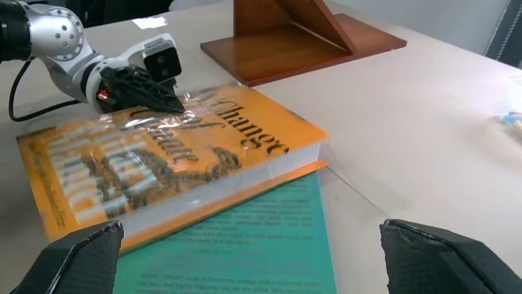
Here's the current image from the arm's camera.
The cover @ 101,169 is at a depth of 11.0 in.
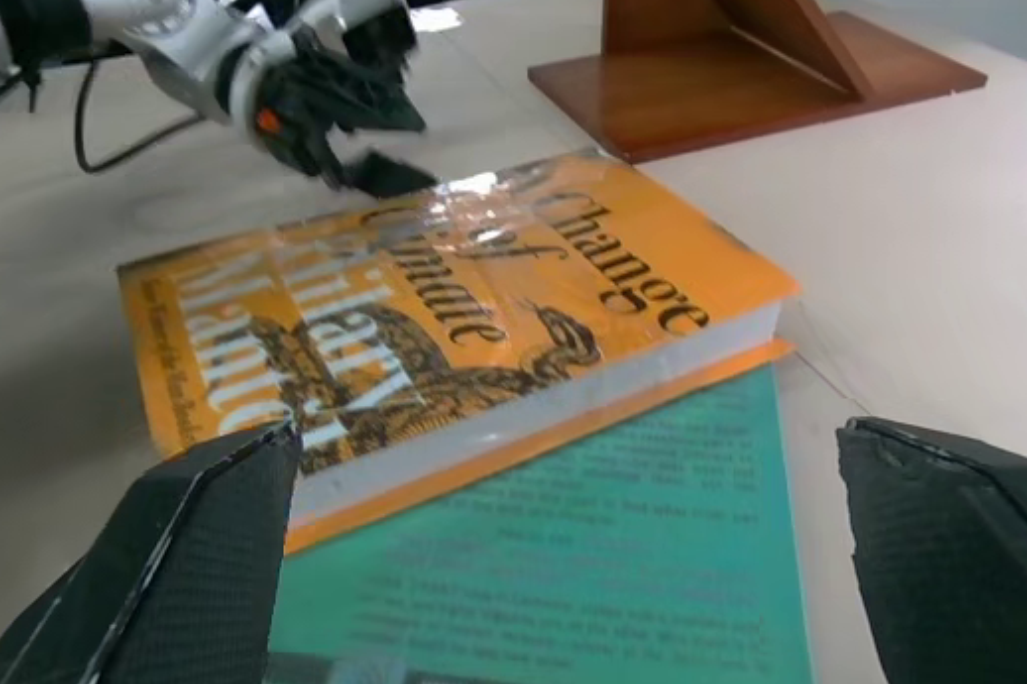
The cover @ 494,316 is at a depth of 10.9 in.
